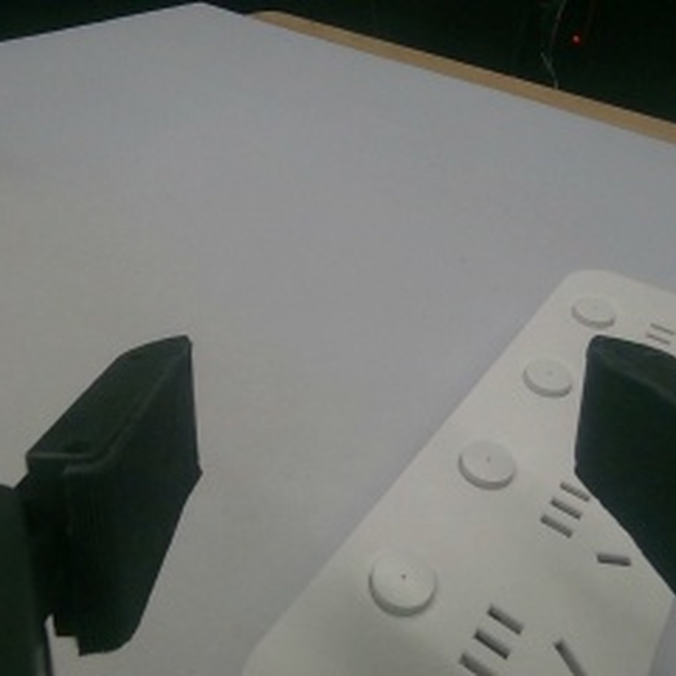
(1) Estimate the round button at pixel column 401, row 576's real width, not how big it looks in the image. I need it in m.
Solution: 0.014 m.
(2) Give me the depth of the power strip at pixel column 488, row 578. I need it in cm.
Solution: 13.6 cm.
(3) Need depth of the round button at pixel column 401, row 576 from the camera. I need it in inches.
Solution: 5.3 in.
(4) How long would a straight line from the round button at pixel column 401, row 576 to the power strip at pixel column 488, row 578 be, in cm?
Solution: 2.0 cm.
